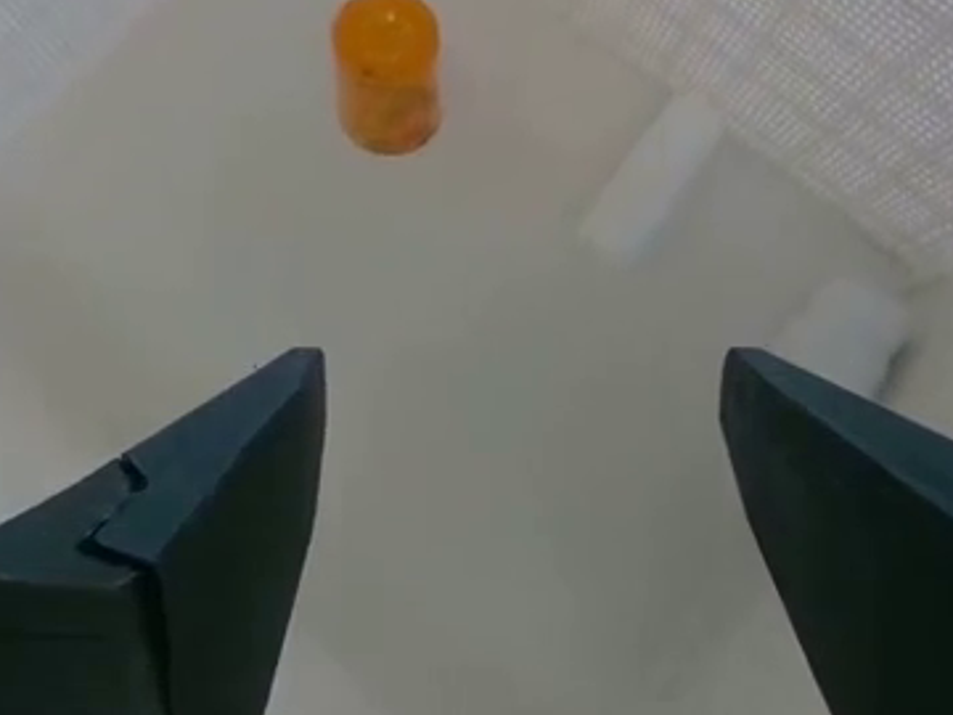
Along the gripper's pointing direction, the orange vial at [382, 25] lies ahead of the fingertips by 213 mm.
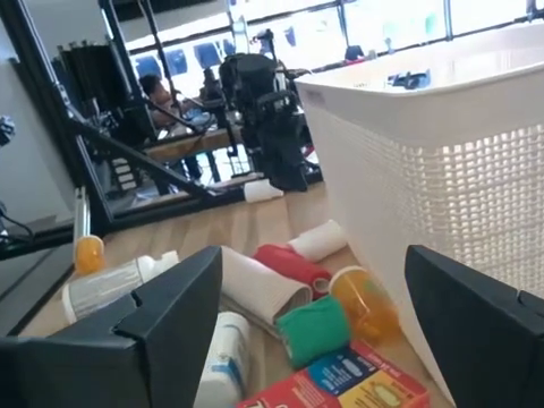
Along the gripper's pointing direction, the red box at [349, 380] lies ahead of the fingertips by 101 mm.
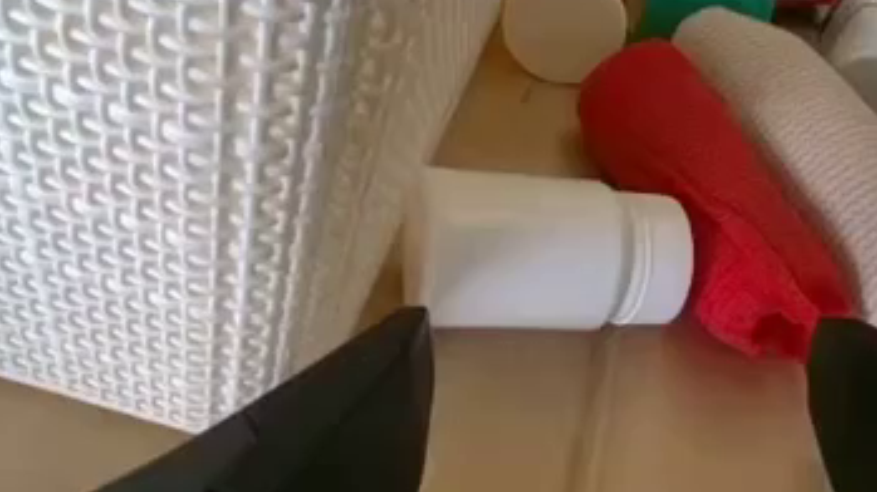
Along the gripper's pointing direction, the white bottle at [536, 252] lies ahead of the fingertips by 88 mm.
